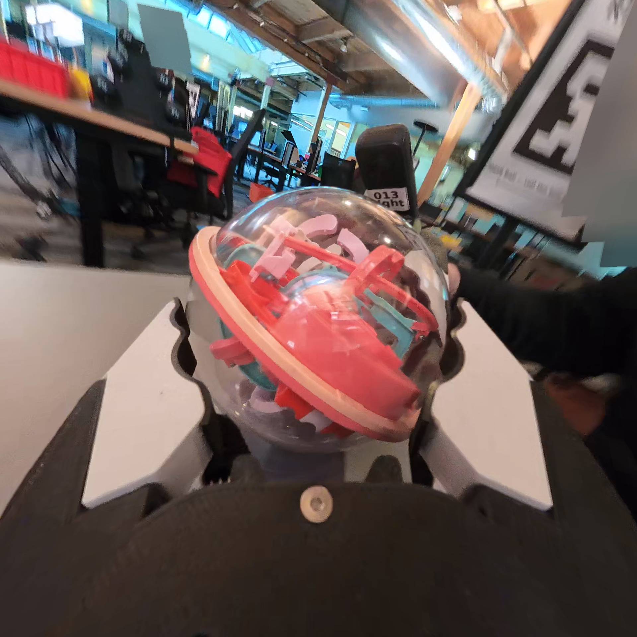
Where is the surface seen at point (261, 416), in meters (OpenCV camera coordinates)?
(-0.024, 0.042, 0.114)

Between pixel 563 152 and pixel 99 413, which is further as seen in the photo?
pixel 563 152

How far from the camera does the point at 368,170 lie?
0.243m

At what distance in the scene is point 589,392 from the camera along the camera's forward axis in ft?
4.978

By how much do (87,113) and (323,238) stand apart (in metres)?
1.321

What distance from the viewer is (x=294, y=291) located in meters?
0.103

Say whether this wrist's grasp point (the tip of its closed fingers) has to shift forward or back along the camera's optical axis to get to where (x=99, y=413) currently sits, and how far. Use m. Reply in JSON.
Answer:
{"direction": "back", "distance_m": 0.082}

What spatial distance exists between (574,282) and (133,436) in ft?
20.381

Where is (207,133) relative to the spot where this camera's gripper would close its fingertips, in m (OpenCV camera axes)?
(-0.728, -1.196, 1.596)

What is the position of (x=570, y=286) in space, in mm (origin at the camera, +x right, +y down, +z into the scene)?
(4211, -530, 4467)

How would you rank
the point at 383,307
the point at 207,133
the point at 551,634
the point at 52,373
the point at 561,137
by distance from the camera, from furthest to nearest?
1. the point at 207,133
2. the point at 561,137
3. the point at 52,373
4. the point at 383,307
5. the point at 551,634

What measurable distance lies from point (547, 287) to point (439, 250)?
5.992 meters

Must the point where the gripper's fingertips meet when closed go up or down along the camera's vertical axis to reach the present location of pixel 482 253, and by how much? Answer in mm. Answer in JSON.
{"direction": "up", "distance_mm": 118}

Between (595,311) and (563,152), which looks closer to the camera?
(595,311)

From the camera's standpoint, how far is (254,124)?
1.518 metres

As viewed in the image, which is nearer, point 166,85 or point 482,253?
point 482,253

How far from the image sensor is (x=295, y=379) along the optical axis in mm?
86

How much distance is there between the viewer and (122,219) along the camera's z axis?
2076mm

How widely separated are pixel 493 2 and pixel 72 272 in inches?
183.99

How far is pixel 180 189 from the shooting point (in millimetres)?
1541

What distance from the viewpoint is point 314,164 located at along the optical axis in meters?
2.727

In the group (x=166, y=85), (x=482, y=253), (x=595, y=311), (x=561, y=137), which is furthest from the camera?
(x=166, y=85)

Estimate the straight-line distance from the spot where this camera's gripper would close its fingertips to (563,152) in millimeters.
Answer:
551

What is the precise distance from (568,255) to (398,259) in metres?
6.156

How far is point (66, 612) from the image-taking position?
0.126 feet

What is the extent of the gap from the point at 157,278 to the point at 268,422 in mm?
284

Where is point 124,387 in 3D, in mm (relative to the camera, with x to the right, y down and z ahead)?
(-56, 20, 78)
